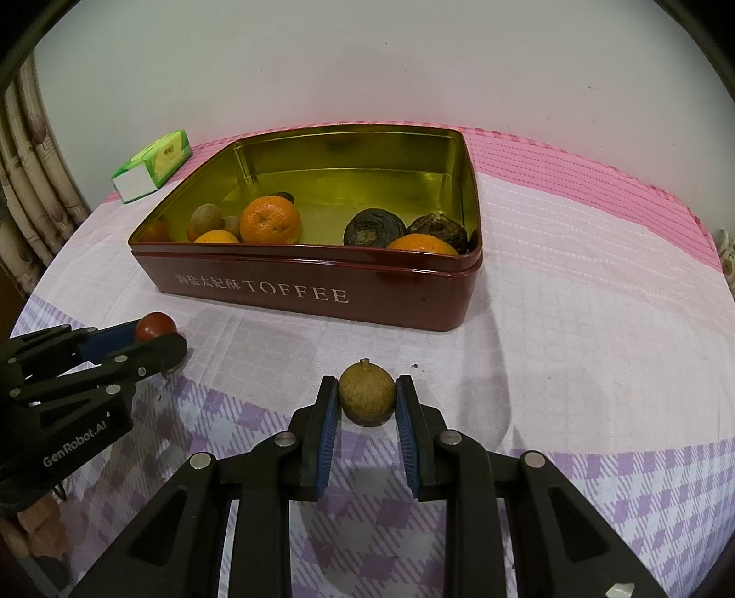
<question>Compared with the point at (308, 155), is the longan at (366, 391) closer to the camera?
A: No B: Yes</question>
<answer>B</answer>
<question>What's the z-distance of the tin at (313, 299) from the camera?
A: 31.3 cm B: 6.7 cm C: 14.5 cm D: 67.8 cm</question>
<answer>C</answer>
<question>The point at (342, 263) is how far from the camera?
A: 12.0 cm B: 8.3 cm C: 17.2 cm</question>
<answer>A</answer>
<question>Between the longan at (366, 391) and the tin at (313, 299), what's the distance?
A: 5.9 cm B: 10.3 cm</question>
<answer>A</answer>
<question>hey which is further back, the point at (587, 267) or the point at (207, 463)
A: the point at (587, 267) B: the point at (207, 463)</question>
<answer>A</answer>
<question>How far does the camera sit from the point at (323, 523)?
A: 5.8 cm B: 9.3 cm</question>
<answer>B</answer>
